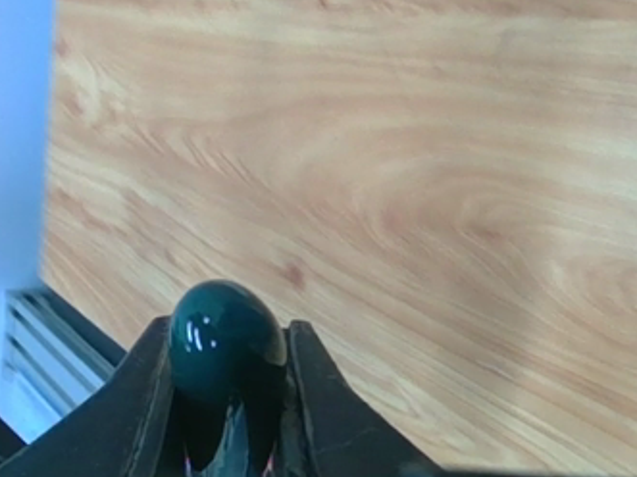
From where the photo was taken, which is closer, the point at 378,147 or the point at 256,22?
the point at 378,147

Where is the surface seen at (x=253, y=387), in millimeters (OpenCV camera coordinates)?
(-10, 22, 123)

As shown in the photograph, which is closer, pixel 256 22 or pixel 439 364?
pixel 439 364

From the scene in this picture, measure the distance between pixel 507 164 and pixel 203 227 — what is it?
229 mm

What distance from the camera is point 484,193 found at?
34.6 cm

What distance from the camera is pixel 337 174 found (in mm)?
412

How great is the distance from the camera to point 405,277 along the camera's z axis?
1.256 feet

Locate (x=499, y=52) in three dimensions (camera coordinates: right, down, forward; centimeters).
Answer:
(7.0, -7.3, 33.6)

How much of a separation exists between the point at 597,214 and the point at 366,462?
24.4 cm

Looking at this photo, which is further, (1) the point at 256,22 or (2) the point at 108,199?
(2) the point at 108,199

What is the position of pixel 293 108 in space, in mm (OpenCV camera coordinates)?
(-14, -68, 435)

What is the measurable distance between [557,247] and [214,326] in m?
0.226

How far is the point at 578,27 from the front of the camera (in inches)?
12.18

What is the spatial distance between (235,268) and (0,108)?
1.144 ft

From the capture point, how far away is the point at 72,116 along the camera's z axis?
25.49 inches

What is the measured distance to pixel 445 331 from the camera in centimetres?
36.6

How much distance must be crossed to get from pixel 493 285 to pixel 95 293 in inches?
15.06

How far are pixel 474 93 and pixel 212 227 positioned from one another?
0.208 meters

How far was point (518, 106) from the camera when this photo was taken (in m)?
0.330

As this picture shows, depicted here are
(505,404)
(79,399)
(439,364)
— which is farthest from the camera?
(79,399)

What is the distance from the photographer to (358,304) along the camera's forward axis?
406mm

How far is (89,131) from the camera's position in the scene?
2.060ft

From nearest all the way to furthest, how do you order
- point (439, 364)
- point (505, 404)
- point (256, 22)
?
1. point (505, 404)
2. point (439, 364)
3. point (256, 22)
